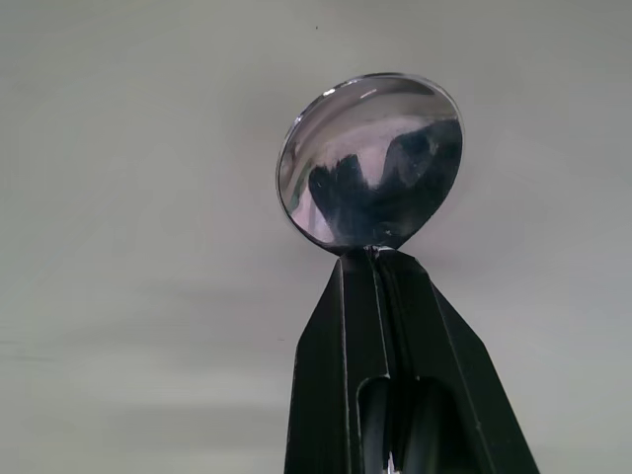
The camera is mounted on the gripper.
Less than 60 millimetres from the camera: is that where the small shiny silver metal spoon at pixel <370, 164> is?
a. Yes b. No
b.
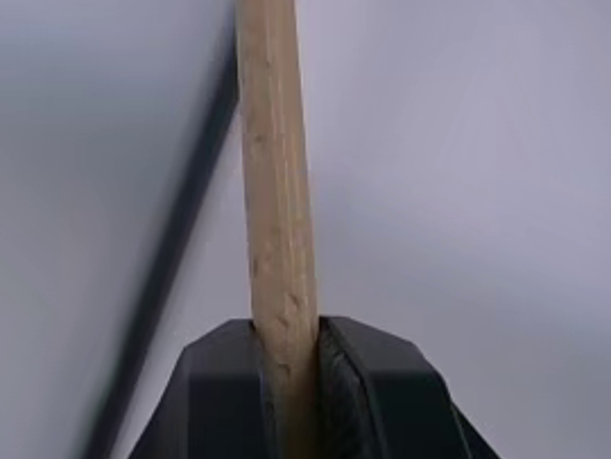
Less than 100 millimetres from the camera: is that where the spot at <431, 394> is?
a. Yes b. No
a.
